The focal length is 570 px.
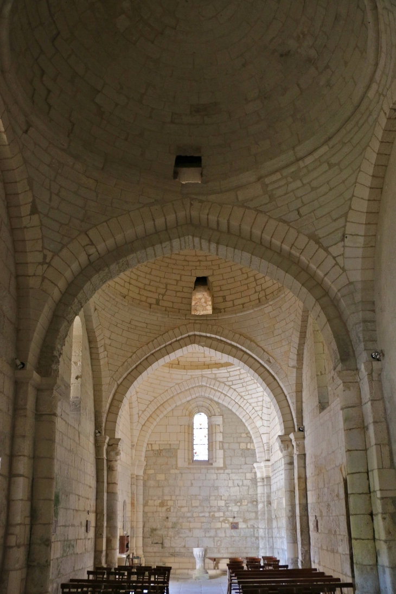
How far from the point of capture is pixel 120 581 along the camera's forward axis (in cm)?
825

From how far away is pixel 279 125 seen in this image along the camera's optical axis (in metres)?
9.27

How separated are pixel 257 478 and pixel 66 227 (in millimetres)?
12516

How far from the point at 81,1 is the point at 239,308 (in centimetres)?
757

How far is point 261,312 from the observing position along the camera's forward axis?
13.5m

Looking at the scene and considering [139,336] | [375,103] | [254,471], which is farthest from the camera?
[254,471]

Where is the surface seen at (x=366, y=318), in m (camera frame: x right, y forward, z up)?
(2.37, 7.97, -0.30)

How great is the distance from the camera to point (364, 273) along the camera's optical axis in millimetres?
8172

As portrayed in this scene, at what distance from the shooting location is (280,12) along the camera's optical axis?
8867mm

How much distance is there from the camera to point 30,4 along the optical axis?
773 centimetres

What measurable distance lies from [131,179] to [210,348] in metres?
5.83

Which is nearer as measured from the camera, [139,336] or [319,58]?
[319,58]

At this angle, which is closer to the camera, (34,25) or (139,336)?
(34,25)

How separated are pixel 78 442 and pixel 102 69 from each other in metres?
6.78

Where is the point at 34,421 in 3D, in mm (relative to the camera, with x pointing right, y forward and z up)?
(-2260, 7855, -1724)

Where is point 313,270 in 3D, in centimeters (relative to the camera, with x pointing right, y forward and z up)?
(177, 867, 40)

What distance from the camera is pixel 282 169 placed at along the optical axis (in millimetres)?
9000

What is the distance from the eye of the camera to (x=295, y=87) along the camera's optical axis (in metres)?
9.11

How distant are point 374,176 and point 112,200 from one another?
3.98 m

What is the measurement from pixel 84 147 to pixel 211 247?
101 inches

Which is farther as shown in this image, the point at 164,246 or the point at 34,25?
the point at 164,246

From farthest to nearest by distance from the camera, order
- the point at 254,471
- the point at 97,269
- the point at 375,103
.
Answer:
the point at 254,471, the point at 97,269, the point at 375,103

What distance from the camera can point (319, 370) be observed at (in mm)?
11266
